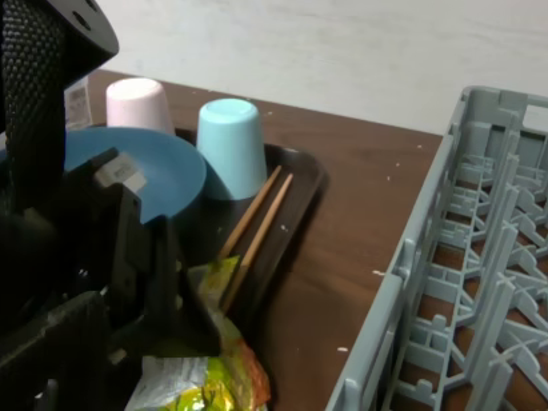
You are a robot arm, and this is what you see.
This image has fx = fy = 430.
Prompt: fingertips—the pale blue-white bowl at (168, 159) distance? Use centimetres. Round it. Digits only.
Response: 37

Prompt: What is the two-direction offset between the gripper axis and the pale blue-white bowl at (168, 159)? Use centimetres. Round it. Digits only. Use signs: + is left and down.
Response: +16, +10

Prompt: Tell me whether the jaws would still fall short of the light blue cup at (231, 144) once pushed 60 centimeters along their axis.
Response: no

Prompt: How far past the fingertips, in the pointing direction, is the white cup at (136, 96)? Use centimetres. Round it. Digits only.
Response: 36

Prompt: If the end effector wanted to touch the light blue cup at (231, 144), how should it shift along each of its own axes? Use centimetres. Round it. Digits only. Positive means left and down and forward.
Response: +10, +8, +31

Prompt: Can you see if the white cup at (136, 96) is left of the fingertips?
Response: yes

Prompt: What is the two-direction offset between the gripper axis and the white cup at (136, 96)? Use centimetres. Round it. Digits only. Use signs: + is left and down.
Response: +20, +4

